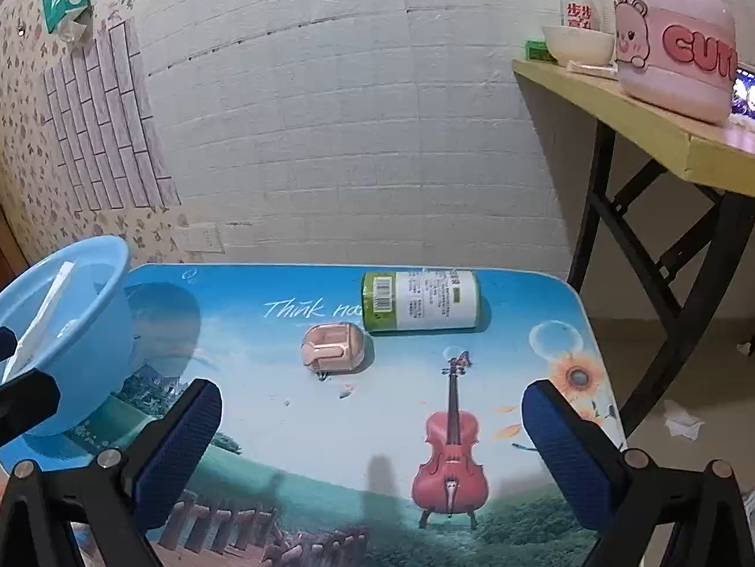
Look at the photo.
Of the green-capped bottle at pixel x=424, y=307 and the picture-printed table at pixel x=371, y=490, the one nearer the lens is the picture-printed table.
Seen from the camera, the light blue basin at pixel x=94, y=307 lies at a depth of 205 mm.
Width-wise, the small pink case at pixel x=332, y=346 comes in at 47 mm.
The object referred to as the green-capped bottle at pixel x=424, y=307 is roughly 93 mm long.
